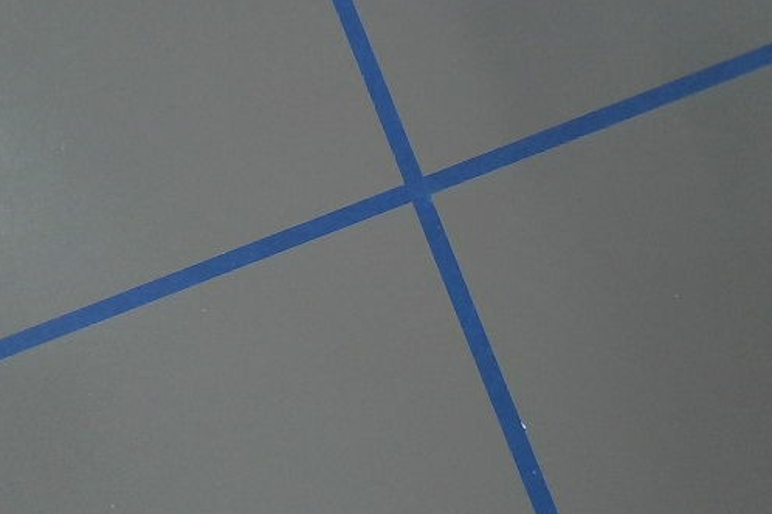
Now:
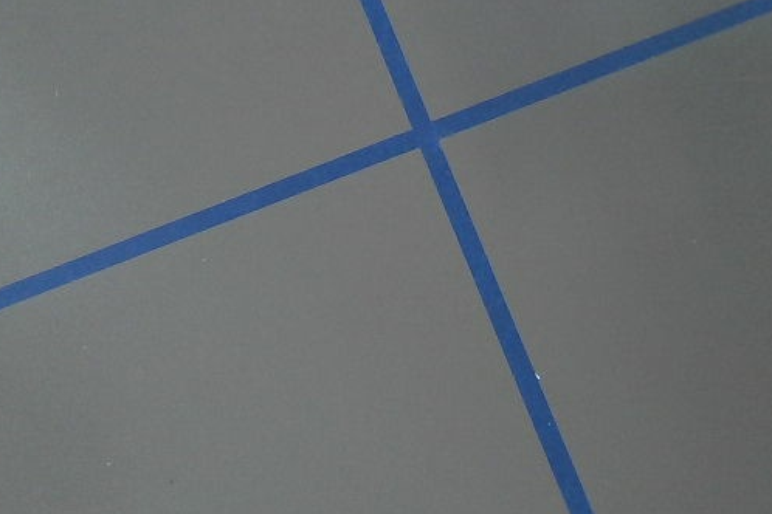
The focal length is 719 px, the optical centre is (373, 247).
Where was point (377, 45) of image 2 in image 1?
[371, 102]
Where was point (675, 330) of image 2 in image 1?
[657, 382]
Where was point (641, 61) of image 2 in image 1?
[626, 118]
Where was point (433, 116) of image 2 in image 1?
[425, 172]
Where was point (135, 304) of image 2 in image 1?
[138, 352]
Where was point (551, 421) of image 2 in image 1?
[536, 469]
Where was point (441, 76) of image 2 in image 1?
[433, 132]
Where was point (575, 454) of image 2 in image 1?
[560, 501]
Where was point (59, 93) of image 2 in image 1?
[66, 147]
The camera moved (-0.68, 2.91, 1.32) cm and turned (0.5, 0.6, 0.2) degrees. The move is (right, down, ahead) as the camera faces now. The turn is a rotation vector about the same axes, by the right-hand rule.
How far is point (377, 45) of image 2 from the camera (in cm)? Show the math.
Same point in image 1: (371, 102)
Lens distortion: small
Without the rotation = (371, 102) rotated by (-0.5, -0.6, -0.2) degrees = (363, 109)
Parallax in y = 109 − 45 = 64 px
Pixels from centre = 109 − 247 = -138 px
Depth = (focal length × move down − pixels from centre × move ahead) / parallax = (719 × 2.91 − (-138) × 1.32) / 64 = (2092.29 − (-182.16)) / 64 = 2274.45 / 64 = 35.5 cm
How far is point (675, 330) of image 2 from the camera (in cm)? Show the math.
Same point in image 1: (657, 382)
Lens distortion: small
Without the rotation = (657, 382) rotated by (-0.5, -0.6, -0.2) degrees = (649, 387)
Parallax in y = 387 − 330 = 57 px
Pixels from centre = 387 − 247 = 140 px
Depth = (focal length × move down − pixels from centre × move ahead) / parallax = (719 × 2.91 − 140 × 1.32) / 57 = (2092.29 − 184.8) / 57 = 1907.49 / 57 = 33.5 cm
